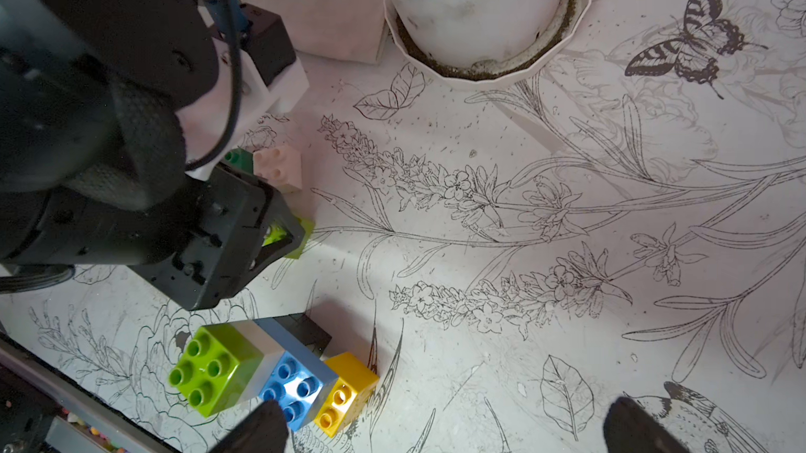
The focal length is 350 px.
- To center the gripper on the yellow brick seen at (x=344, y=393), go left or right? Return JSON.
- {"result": "left"}
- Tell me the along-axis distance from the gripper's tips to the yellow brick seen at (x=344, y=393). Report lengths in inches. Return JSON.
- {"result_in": 3.6}
